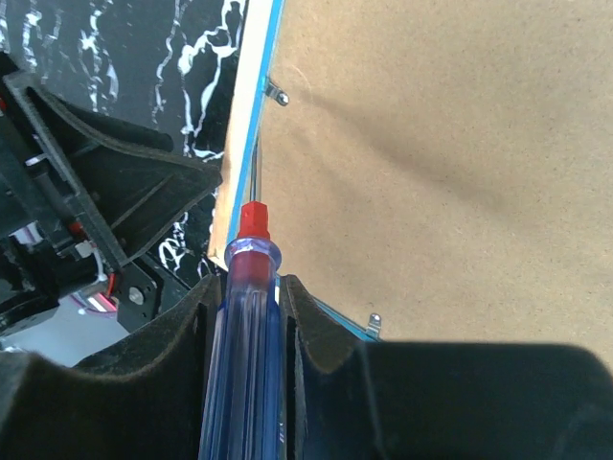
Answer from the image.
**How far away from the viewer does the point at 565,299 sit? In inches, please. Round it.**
8

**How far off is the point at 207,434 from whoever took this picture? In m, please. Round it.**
0.10

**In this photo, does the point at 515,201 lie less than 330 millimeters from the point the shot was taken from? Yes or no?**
Yes.

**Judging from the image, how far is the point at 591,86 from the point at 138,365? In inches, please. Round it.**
7

